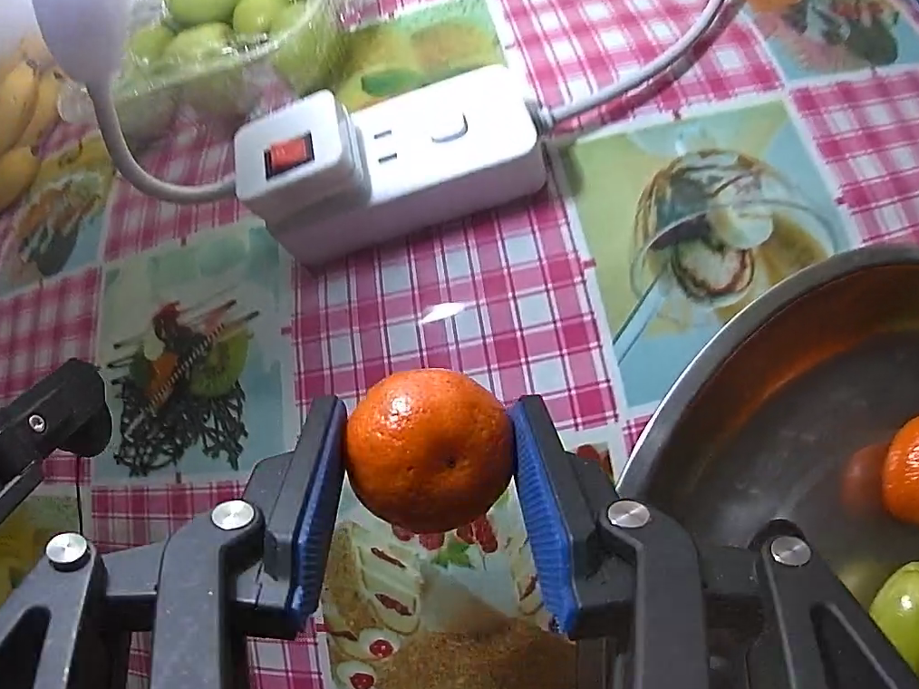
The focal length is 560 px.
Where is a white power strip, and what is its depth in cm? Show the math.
Location: (336, 183)
Endpoints: (243, 203), (526, 108)
Apparent size = √((526 - 243)² + (203 - 108)²) = 299 px
Real size ≈ 11.3 cm
Depth = focal length · real size / apparent size = 560 · 11.3 / 299 = 21.2 cm
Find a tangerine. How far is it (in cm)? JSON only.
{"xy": [427, 437], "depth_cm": 10.2}
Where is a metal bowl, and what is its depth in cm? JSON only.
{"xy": [870, 339], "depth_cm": 15.4}
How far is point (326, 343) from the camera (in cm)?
22.2
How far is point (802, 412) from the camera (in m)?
0.158
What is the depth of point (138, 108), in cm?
27.5
